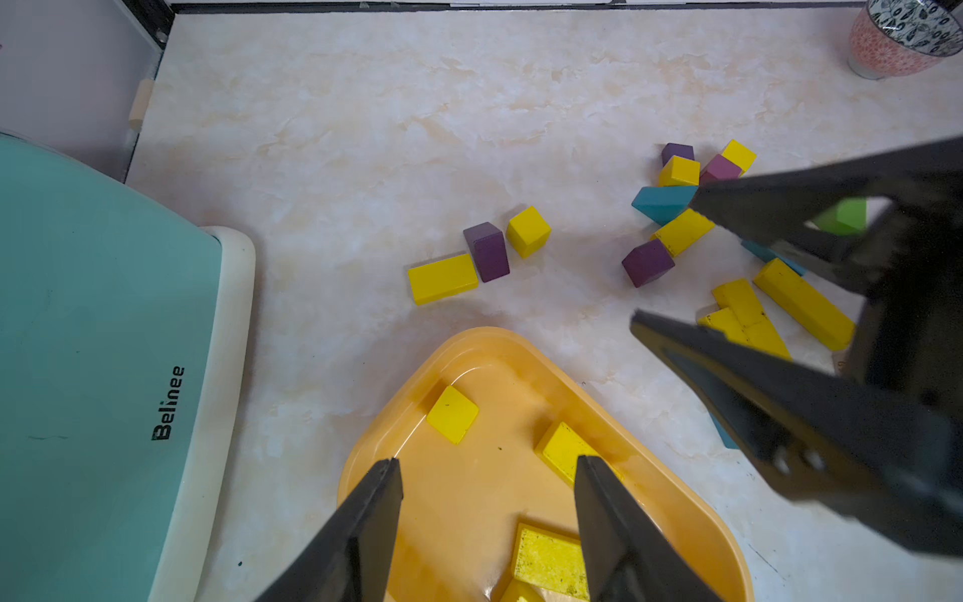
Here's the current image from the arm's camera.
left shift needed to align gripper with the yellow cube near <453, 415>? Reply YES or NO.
YES.

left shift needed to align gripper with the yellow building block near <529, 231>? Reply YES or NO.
NO.

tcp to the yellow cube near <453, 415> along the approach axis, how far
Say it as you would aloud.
Twelve centimetres.

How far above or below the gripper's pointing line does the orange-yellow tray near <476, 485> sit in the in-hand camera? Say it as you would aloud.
Down sixteen centimetres.

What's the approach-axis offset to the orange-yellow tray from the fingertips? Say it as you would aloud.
Eleven centimetres.

